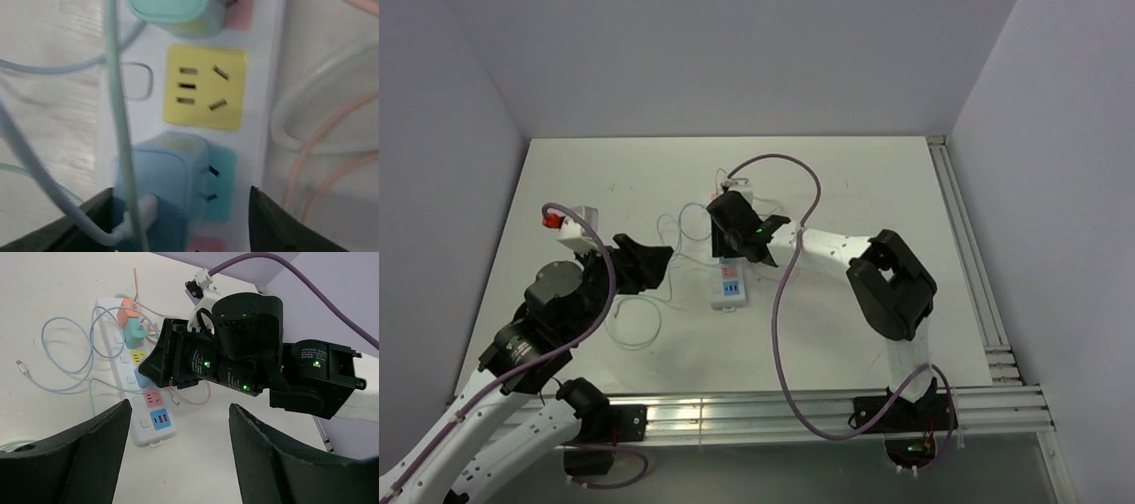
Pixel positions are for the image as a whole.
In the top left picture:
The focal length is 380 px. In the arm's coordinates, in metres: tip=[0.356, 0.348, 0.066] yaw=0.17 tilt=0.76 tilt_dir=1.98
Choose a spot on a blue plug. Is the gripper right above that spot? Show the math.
Blue plug: at (167, 197)
Spot straight below the gripper: (182, 198)
Error right in the image ≈ -0.001 m
Error up in the image ≈ 0.005 m
Image right, in the arm's axes = (cos(yaw), sin(yaw)) = (cos(0.17), sin(0.17)) = (0.986, 0.169)
Image up, in the arm's axes = (-sin(yaw), cos(yaw)) = (-0.169, 0.986)
Move = error right * image right + error up * image up = -0.001 * (0.986, 0.169) + 0.005 * (-0.169, 0.986) = (-0.002, 0.005) m
Goal = tip + move = (0.356, 0.348) + (-0.002, 0.005) = (0.354, 0.353) m
Distance to move = sqrt((-0.002)^2 + 0.005^2) = 0.005 m
Lined up (within 0.02 m)? 0.005 < 0.02, so yes
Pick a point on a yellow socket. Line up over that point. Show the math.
Yellow socket: at (208, 90)
Spot straight below the gripper: (182, 198)
Error right in the image ≈ 0.003 m
Error up in the image ≈ 0.043 m
Image right, in the arm's axes = (cos(yaw), sin(yaw)) = (cos(0.17), sin(0.17)) = (0.986, 0.169)
Image up, in the arm's axes = (-sin(yaw), cos(yaw)) = (-0.169, 0.986)
Move = error right * image right + error up * image up = 0.003 * (0.986, 0.169) + 0.043 * (-0.169, 0.986) = (-0.004, 0.043) m
Goal = tip + move = (0.356, 0.348) + (-0.004, 0.043) = (0.352, 0.391) m
Distance to move = sqrt((-0.004)^2 + 0.043^2) = 0.043 m
Lined up to begin with (within 0.02 m)? 0.043 >= 0.02, so no
